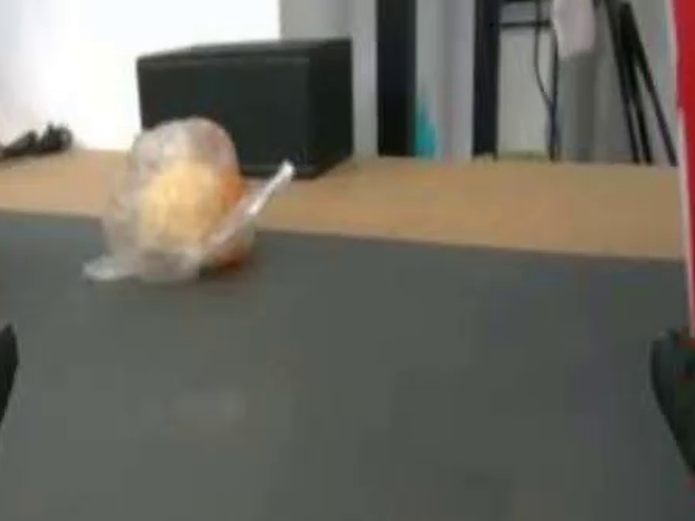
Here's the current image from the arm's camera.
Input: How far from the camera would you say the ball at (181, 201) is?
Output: About 0.510 meters.
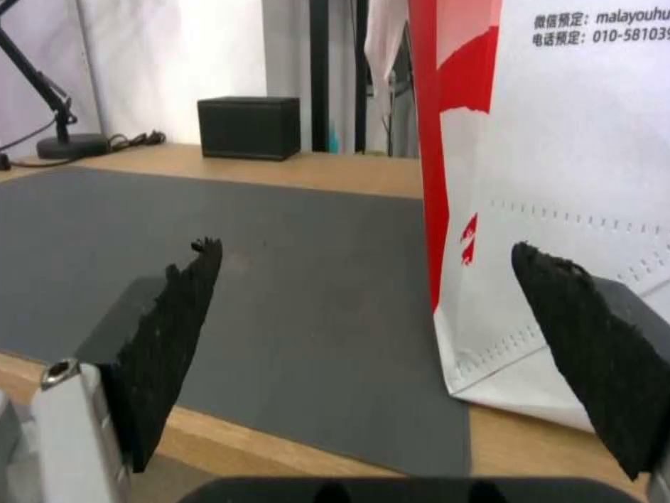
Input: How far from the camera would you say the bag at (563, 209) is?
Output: About 0.177 meters.
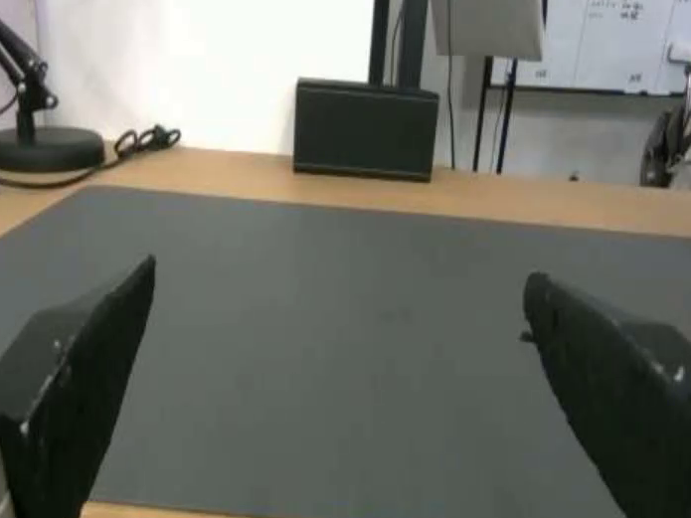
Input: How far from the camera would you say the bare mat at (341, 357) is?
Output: About 0.292 meters.
